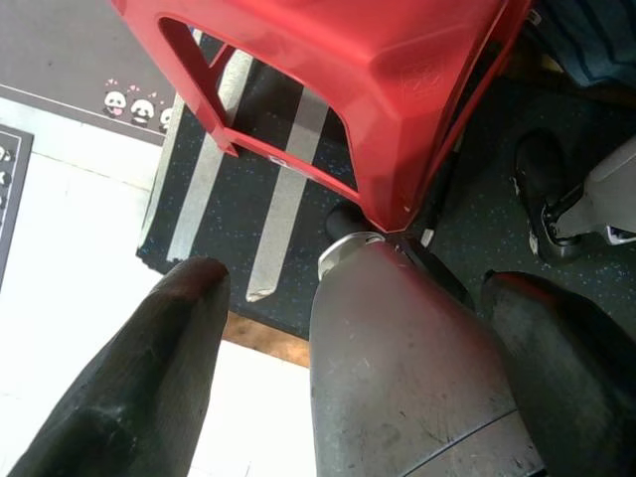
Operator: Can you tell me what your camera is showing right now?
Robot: Your dark gripper fingers and a grey, rounded machine part are in the foreground, with a red plastic stool, dark speckled matting with pale stripes, and part of a grey mat with cartoon animals beyond them.
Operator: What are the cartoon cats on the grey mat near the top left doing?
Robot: The cartoon animals on that grey mat are pandas, not cats.
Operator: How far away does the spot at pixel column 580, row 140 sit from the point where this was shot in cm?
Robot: approximately 59.9 cm
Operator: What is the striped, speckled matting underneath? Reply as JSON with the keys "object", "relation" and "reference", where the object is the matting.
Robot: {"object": "striped speckled matting", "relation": "under", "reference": "red plastic stool"}
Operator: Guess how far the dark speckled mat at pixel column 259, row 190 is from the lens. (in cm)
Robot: approximately 64.4 cm
